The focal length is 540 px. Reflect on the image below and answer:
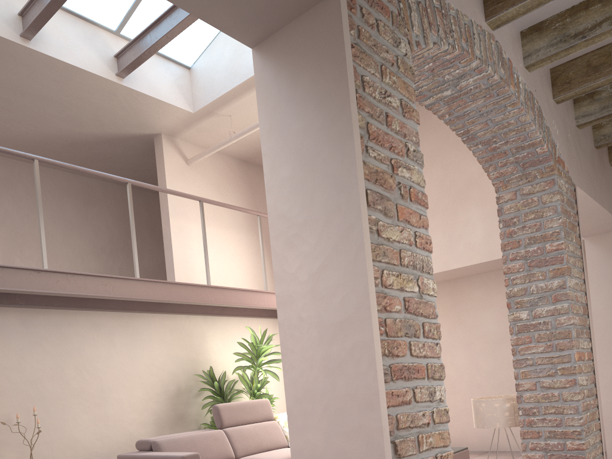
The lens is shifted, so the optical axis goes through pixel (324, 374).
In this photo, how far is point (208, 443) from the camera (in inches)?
207

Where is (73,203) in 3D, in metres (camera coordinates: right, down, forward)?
(-3.43, -2.33, 7.41)

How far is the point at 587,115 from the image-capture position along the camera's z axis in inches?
149

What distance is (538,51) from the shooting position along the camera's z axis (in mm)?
2954

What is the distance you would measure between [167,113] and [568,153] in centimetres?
448

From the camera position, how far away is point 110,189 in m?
7.85

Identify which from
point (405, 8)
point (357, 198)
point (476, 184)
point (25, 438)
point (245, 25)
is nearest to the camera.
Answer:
point (357, 198)

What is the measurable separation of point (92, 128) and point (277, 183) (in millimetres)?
5576

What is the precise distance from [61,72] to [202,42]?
5.11 ft

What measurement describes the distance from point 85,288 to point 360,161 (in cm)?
387

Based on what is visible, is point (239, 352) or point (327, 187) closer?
point (327, 187)

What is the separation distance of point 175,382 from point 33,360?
1581 millimetres

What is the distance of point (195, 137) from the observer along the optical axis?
6750mm

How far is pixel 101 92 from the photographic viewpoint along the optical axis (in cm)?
557

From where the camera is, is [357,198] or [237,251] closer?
[357,198]

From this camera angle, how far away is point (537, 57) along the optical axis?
296 centimetres

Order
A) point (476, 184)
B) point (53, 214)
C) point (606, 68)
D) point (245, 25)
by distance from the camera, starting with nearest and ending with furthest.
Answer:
1. point (245, 25)
2. point (606, 68)
3. point (476, 184)
4. point (53, 214)

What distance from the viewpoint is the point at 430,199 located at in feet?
21.2

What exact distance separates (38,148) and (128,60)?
208cm

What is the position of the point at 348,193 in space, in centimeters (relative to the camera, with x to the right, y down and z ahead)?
(7, -55, 165)

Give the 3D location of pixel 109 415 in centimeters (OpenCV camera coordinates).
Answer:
(-223, 43, 563)

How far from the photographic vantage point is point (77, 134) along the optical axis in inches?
251

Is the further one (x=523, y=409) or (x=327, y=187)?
(x=523, y=409)
